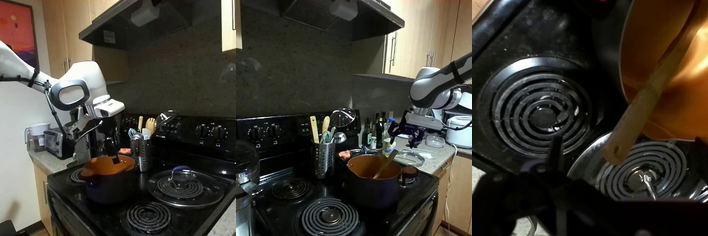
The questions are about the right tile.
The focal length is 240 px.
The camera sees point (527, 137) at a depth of 36.9cm.
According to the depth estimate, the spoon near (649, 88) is 22.4cm from the camera.
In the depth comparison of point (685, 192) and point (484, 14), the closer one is point (484, 14).
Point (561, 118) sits 36.7cm from the camera.
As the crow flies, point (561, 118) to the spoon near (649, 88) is 17.5cm.
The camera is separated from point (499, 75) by 31.6cm.
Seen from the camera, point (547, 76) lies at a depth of 32.3cm.
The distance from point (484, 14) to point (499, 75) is 7.5cm.
